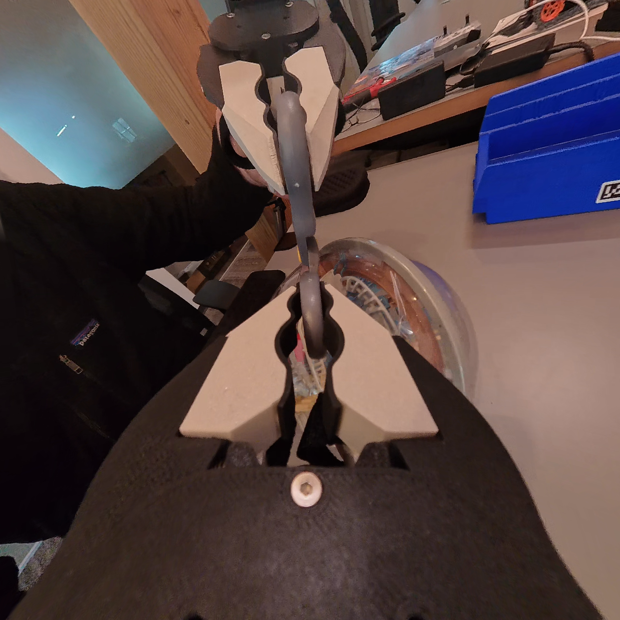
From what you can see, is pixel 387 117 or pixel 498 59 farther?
pixel 387 117

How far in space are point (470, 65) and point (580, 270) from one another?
54.4 centimetres

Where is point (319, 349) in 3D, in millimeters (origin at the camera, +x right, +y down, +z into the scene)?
(5, 18, 119)

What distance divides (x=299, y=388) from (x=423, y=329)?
10.6cm

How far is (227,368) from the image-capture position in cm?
8.0

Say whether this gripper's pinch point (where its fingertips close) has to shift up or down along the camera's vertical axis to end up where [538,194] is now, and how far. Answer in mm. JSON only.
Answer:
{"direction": "up", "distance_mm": 137}

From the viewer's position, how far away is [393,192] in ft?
1.898

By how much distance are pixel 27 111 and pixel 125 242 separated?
88.92 inches

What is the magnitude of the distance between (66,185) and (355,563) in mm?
559

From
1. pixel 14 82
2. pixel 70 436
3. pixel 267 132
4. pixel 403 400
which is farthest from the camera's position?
pixel 14 82

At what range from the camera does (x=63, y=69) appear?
1.709 m

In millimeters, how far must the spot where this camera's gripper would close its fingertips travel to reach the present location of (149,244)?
399

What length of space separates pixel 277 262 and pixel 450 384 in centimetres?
57.2

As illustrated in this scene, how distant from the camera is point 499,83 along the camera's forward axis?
0.474 m

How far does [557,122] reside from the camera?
0.419 meters

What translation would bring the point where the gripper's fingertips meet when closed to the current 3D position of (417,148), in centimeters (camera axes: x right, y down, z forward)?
(26.6, -38.6, 49.4)

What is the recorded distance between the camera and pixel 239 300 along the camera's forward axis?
0.553 metres

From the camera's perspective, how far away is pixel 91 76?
178.8 centimetres

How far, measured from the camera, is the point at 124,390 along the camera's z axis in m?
0.384

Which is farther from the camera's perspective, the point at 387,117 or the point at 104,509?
the point at 387,117

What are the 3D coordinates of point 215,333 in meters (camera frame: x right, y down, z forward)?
(-0.188, 0.046, 0.516)

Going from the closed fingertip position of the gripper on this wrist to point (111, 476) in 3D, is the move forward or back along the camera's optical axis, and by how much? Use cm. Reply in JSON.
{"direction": "back", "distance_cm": 9.8}

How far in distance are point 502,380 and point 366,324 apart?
26.4 centimetres

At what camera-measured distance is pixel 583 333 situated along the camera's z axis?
0.270 meters

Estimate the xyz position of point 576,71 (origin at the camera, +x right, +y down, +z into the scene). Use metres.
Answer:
(0.383, -0.343, 0.374)

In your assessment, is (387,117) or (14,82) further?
(14,82)

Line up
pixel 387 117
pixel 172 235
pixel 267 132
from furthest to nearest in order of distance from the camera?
pixel 387 117 > pixel 172 235 > pixel 267 132
